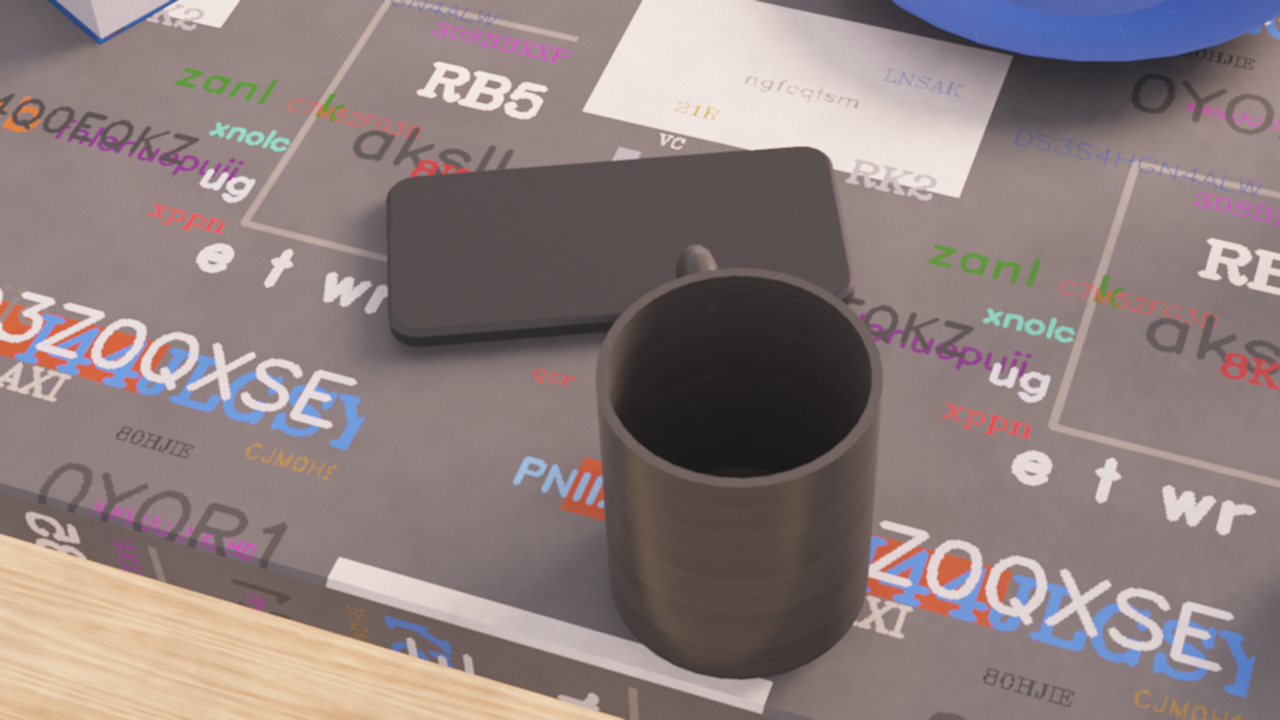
Pick the farther one: point (716, 598) or the phone located at (599, 238). Reply in plain English.
=> I think the phone located at (599, 238).
Pick the farther one: point (444, 489) or point (334, 34). Reply in plain English.
=> I think point (334, 34).
Pick the farther one: point (1226, 110) or the mug located at (738, 414). Reply in plain English.
=> I think point (1226, 110).
What's the range from the camera to point (209, 390)? Reply in plain English.
=> Roughly 77.2cm from the viewpoint.
How far from point (334, 34) is the phone located at (599, 238)? Reply in plain English.
=> Close to 15.6cm.
How far into the scene is point (582, 252), counting from the camera? Reply in plain English.
=> 79.6cm from the camera.
Is the camera more than 40cm away from point (646, 177)?
=> yes
Please give distance of the mug located at (738, 414) from point (209, 390). Reply in plain English.
=> I get 18.0cm.
